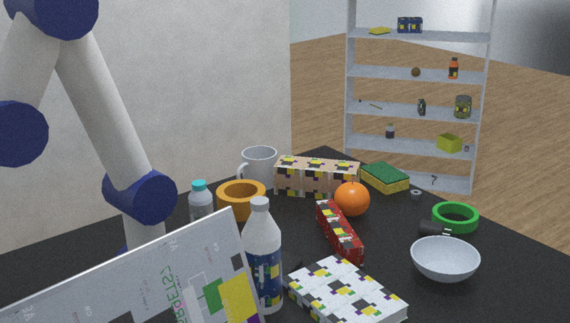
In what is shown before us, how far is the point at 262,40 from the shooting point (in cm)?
155.5

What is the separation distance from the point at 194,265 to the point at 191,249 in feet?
0.074

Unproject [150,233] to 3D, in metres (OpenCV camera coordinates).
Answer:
(-0.241, 0.128, 1.006)

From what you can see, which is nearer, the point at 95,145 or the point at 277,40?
the point at 95,145

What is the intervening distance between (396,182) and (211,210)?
0.439 m

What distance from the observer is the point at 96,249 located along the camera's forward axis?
3.709ft

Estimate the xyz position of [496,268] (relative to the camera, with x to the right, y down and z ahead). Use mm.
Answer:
(395, 199, 1047)

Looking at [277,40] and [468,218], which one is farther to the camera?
[277,40]

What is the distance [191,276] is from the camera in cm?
79.3

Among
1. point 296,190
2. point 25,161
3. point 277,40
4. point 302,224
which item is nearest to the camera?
point 25,161

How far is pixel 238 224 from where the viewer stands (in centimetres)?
120.9

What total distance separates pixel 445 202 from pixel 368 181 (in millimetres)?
207

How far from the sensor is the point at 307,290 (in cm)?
95.6

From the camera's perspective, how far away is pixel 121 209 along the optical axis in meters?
0.978

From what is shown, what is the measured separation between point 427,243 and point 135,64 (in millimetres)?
794

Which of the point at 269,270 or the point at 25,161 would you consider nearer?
the point at 25,161

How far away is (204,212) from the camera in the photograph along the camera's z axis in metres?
1.169

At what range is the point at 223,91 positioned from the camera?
1.530 meters

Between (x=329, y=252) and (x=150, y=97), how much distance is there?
618 millimetres

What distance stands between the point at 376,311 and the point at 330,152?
0.697 meters

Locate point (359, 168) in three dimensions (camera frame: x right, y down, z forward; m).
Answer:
(0.173, 0.016, 1.306)

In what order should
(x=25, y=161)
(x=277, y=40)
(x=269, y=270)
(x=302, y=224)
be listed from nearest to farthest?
(x=25, y=161)
(x=269, y=270)
(x=302, y=224)
(x=277, y=40)

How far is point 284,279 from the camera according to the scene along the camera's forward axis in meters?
0.985
